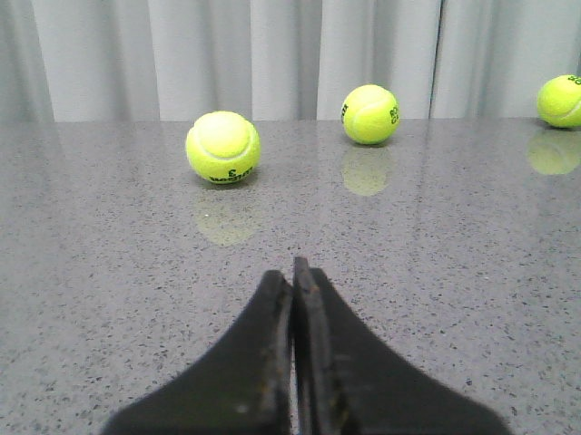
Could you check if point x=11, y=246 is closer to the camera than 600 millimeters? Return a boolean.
True
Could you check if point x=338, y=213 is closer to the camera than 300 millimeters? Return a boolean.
False
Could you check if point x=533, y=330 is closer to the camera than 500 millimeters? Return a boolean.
True
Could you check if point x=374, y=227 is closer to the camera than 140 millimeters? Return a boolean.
False
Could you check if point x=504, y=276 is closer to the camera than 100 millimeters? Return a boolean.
False
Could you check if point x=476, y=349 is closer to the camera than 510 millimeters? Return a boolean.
True
